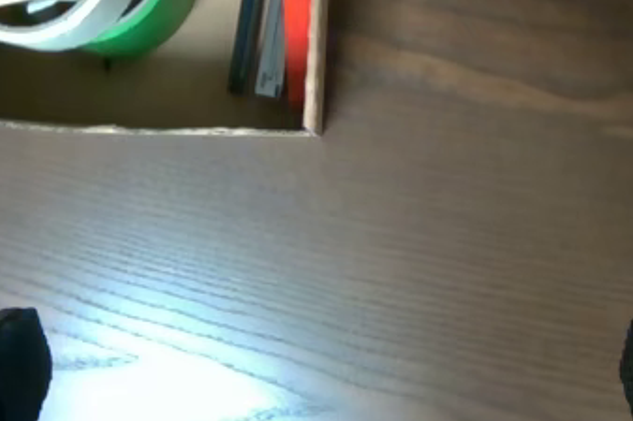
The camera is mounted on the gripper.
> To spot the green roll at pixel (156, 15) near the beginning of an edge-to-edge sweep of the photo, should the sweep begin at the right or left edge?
left
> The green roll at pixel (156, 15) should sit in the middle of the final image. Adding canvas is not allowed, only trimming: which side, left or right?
right
